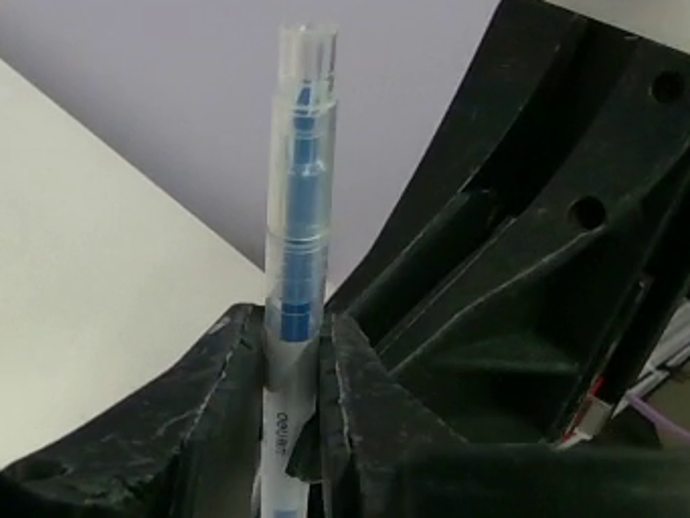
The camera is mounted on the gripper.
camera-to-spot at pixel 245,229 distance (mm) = 837
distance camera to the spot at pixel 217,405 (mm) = 102
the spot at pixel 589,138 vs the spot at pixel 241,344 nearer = spot at pixel 241,344
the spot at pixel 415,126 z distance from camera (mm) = 758
